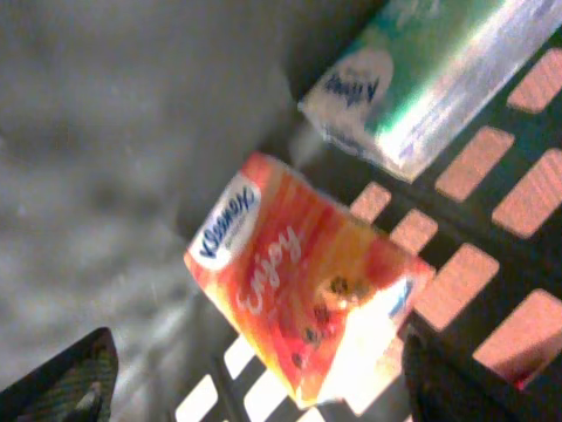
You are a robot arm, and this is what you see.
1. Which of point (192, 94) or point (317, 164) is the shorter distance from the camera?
point (192, 94)
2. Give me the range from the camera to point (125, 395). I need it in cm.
roughly 17.6 centimeters
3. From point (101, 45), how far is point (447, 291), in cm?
roughly 13.0 centimeters
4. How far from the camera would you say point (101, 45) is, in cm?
roughly 11.5 centimeters
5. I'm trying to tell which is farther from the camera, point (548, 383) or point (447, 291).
point (447, 291)
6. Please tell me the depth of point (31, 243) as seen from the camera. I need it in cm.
roughly 13.2 centimeters
